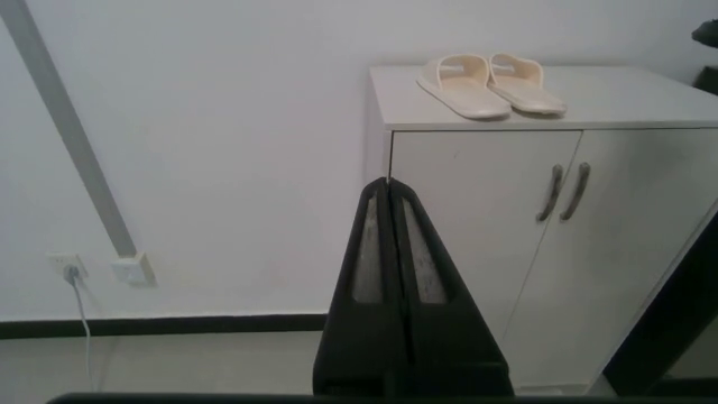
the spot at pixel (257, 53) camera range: 58 centimetres.
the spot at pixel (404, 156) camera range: 40 centimetres.
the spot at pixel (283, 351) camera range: 90 centimetres.
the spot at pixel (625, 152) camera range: 43 centimetres.
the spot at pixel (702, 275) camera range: 57 centimetres.
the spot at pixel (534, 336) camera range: 64 centimetres.
